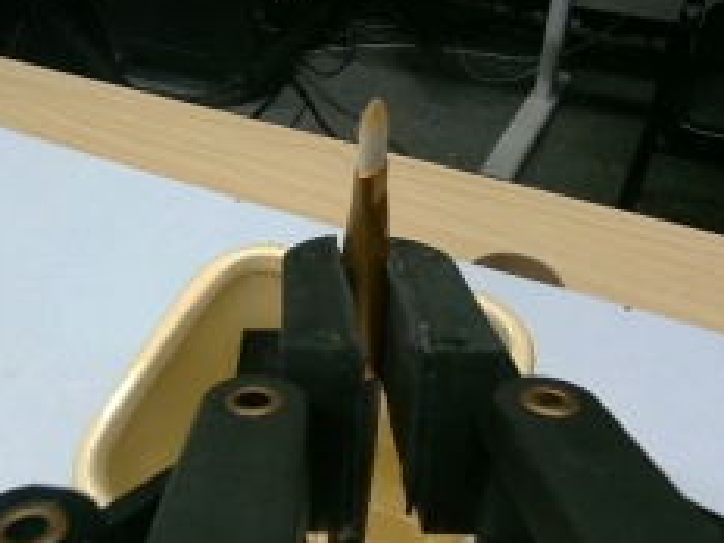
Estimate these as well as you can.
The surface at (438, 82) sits 180.0 cm from the camera.
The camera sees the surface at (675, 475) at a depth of 25.0 cm.
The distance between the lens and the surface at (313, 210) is 38.9 cm.
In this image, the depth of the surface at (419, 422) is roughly 7.9 cm.
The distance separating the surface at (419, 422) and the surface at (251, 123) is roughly 41.3 cm.
